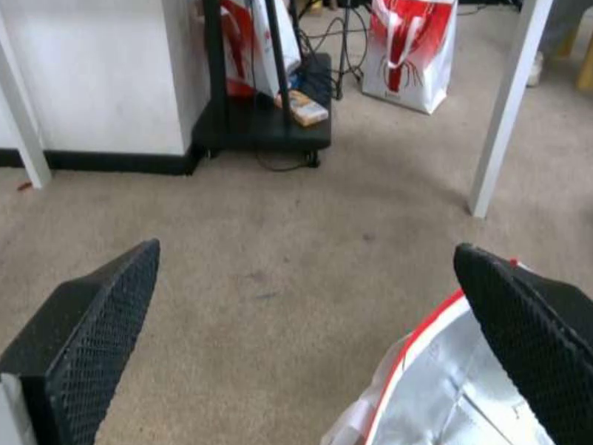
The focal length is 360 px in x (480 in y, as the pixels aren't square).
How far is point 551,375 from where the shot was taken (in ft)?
0.28

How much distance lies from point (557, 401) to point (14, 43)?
121.0 cm

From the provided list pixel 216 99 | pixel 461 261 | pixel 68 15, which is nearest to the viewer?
pixel 461 261

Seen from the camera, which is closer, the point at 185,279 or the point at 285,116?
the point at 185,279

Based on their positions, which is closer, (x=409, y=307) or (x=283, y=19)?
(x=409, y=307)

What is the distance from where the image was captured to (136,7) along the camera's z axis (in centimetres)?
85.2

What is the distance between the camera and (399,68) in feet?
4.38

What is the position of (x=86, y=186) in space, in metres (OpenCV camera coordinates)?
(-0.602, -0.077, 0.994)

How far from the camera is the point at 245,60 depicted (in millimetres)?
1121

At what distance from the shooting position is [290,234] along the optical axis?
2.855 ft

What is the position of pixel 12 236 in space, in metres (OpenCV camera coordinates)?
(-0.708, 0.026, 0.843)

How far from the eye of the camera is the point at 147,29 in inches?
34.45

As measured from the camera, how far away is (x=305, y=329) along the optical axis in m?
0.68

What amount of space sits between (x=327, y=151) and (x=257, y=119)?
0.23 meters

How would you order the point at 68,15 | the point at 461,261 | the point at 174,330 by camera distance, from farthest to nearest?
the point at 68,15, the point at 174,330, the point at 461,261

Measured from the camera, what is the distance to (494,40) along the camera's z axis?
2.06 meters

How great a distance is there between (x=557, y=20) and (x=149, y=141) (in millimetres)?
1561

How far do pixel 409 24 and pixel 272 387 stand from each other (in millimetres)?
1082

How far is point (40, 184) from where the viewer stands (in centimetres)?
99.0

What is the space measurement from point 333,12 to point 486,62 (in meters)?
1.02

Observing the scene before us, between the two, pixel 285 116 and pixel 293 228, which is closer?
pixel 293 228

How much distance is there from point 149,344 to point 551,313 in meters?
0.66

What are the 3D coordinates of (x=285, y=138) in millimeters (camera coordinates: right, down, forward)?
(-34, -181, 1045)
